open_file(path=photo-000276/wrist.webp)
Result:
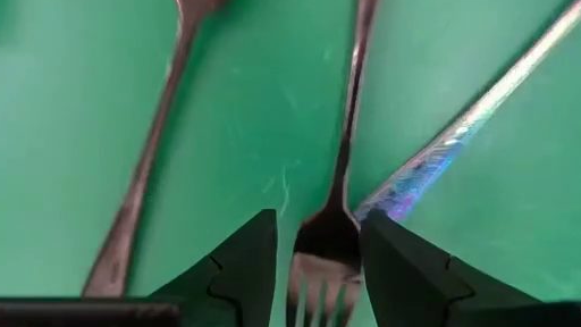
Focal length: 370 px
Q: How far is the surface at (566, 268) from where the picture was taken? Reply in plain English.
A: 0.14 m from the camera.
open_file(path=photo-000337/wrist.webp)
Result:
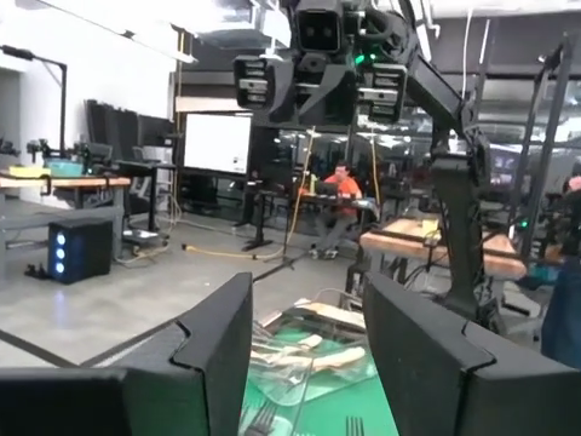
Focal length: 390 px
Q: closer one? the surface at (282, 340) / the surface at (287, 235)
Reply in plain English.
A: I'd say the surface at (282, 340).
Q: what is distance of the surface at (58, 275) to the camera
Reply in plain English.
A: Roughly 2.99 m from the viewpoint.
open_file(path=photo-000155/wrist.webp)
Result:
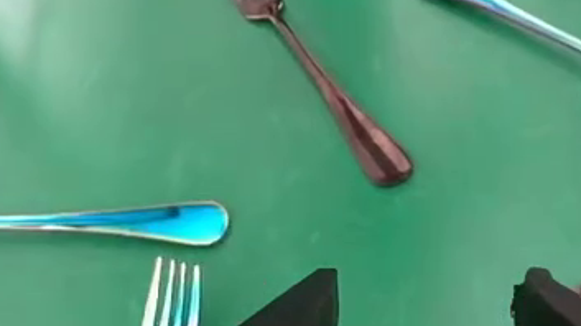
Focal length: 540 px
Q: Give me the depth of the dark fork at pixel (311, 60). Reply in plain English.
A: Close to 0.28 m.
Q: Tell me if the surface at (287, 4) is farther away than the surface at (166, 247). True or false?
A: true
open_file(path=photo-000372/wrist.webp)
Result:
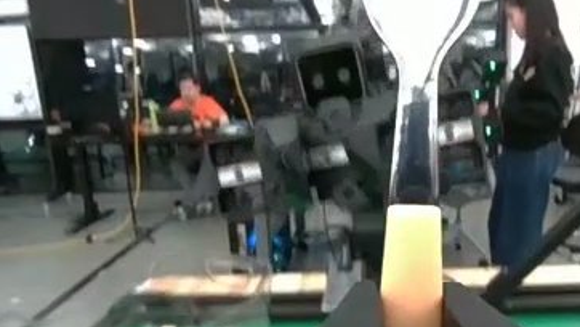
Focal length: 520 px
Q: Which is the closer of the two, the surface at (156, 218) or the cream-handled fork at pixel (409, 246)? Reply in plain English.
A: That's the cream-handled fork at pixel (409, 246).
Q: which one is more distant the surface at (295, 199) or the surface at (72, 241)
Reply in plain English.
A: The surface at (72, 241) is deeper.
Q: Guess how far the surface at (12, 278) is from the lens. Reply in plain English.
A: Around 3.18 m.
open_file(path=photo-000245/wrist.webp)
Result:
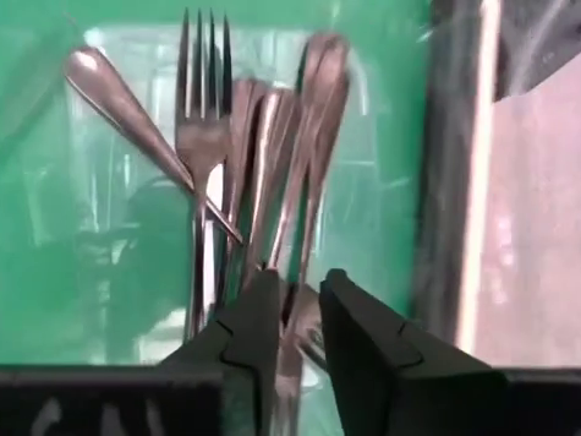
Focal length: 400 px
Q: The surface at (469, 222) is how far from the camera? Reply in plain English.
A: About 0.21 m from the camera.
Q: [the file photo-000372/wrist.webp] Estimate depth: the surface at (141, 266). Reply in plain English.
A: It's 3.23 m away.
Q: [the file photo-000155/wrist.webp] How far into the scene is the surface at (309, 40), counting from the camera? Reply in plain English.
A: That's 0.29 m.
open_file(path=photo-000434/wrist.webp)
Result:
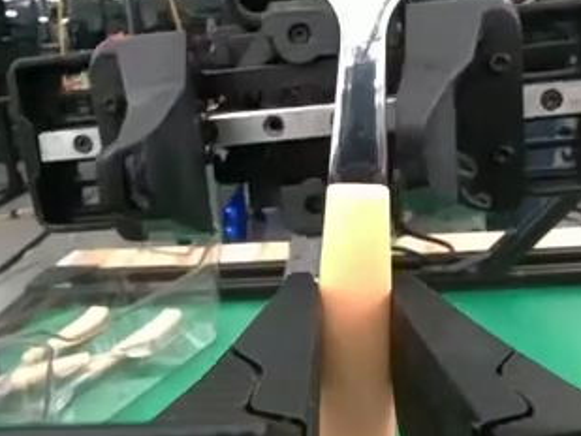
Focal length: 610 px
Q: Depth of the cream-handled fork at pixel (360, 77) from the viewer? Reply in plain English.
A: Its depth is about 0.12 m.
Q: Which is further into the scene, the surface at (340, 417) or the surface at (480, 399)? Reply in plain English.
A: The surface at (340, 417) is farther.
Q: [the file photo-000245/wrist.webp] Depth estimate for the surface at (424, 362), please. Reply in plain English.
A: 0.06 m.
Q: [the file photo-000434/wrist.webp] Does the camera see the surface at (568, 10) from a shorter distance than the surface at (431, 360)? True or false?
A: false
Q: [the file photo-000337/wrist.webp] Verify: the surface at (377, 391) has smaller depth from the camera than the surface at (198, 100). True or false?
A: true
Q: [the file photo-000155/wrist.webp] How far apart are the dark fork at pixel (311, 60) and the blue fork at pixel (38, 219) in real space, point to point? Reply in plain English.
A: 0.15 m or so.
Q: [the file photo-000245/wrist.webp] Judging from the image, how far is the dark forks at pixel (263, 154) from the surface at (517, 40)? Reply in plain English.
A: Somewhere around 0.16 m.
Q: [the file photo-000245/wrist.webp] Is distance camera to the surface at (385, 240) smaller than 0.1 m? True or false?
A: false
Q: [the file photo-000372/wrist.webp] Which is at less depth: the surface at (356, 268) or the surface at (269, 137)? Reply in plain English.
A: It's the surface at (269, 137).
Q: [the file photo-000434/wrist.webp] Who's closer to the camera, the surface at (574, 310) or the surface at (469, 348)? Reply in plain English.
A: That's the surface at (469, 348).
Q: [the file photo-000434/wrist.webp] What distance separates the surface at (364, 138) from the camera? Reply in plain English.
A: Looks like 0.11 m.
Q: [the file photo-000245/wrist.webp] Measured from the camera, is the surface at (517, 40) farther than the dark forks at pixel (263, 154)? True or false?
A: true
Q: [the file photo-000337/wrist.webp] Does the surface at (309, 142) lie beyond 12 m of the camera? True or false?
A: false
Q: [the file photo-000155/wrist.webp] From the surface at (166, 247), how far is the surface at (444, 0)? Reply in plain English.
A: Estimated: 0.19 m.
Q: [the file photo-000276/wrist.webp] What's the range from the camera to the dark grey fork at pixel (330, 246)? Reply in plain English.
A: Approximately 0.14 m.
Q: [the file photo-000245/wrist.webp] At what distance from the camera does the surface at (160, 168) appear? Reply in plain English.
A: The surface at (160, 168) sits about 0.18 m away.
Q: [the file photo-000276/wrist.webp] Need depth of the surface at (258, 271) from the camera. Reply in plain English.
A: It's roughly 0.07 m from the lens.
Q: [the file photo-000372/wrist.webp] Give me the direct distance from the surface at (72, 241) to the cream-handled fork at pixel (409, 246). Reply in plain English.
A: ~4.07 m
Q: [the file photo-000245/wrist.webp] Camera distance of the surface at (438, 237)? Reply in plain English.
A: 0.22 m from the camera.
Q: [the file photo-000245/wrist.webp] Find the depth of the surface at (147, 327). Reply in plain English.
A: Its depth is about 0.18 m.
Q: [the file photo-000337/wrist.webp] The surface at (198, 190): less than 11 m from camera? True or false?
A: true
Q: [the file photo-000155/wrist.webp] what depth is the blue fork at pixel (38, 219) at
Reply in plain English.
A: Estimated at 0.26 m.
